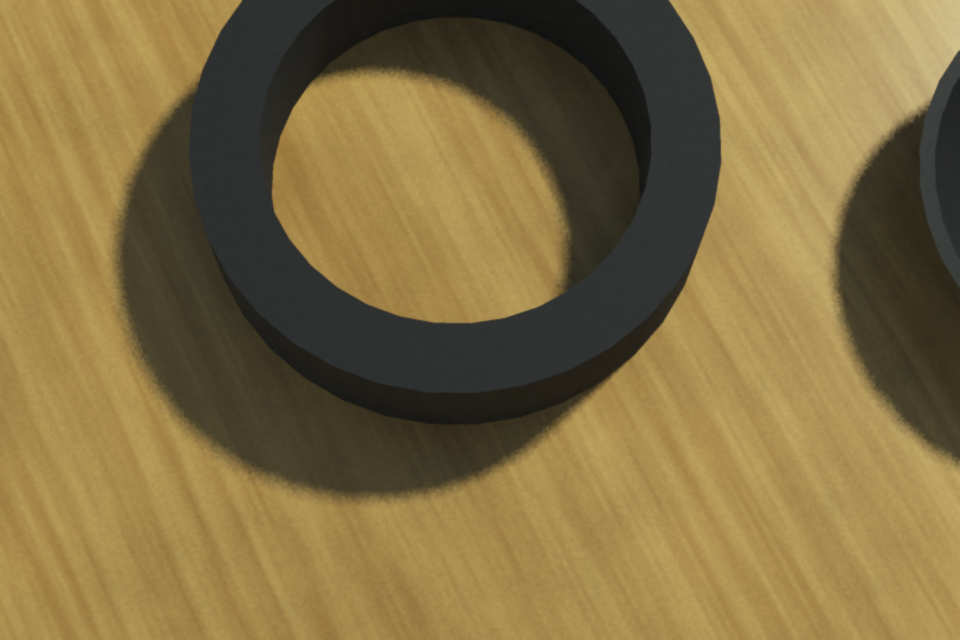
1. Say the depth of the point at (x=358, y=5). [centimeters] Answer in a sentence.
The depth is 36.0 cm.
2. Tell me how far into the scene the point at (x=85, y=253) sits, measured from the camera. [centimeters] Answer in a sentence.
It's about 36.1 cm away.
3. Report the depth value at the point at (x=948, y=82). [centimeters] Tell me briefly.
Estimated at 35.0 cm.
4. What distance separates the point at (x=957, y=205) from the camera, in centimeters? Tell me briefly.
Depth: 35.4 cm.
5. Tell me the distance from the camera to the point at (x=514, y=27). [centimeters] Answer in a sentence.
The depth is 37.7 cm.
